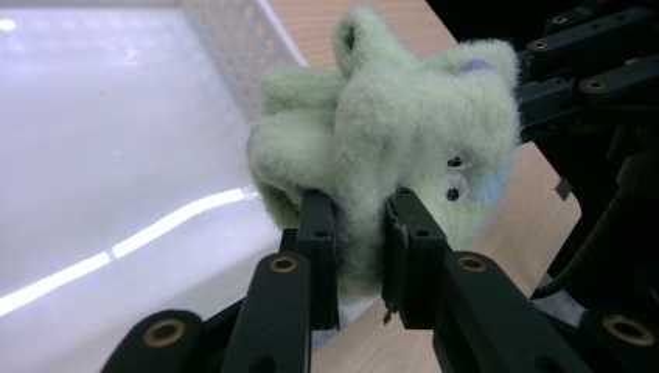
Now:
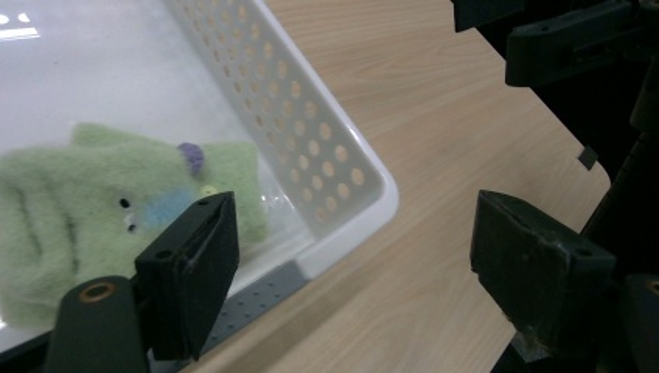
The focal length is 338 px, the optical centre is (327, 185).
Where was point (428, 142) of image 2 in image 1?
hidden
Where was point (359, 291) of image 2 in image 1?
[367, 314]
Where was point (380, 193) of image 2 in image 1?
hidden
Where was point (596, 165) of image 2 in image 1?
[570, 196]
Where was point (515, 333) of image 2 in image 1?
hidden
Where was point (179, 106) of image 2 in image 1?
[210, 137]
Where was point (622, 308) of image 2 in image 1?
on the gripper
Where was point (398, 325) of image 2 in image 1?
[399, 345]
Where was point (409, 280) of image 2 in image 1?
hidden
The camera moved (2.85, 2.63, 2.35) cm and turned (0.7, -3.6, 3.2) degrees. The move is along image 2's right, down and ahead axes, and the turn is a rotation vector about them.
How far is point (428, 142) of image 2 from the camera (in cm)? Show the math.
In image 1: hidden, so can't triangulate
Depth ≈ 32.3 cm
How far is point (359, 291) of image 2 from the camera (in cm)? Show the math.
In image 1: (367, 314)
Lens distortion: small
Corrected for the turn = (367, 314) rotated by (-0.7, 3.6, -3.2) degrees = (396, 317)
Parallax in x = 396 − 359 = 37 px
Pixels from centre = 396 − 327 = 69 px
Depth = (focal length × move right − pixels from centre × move ahead) / parallax = (338 × 2.85 − 69 × 2.35) / 37 = (963.3 − 162.15) / 37 = 801.15 / 37 = 21.7 cm
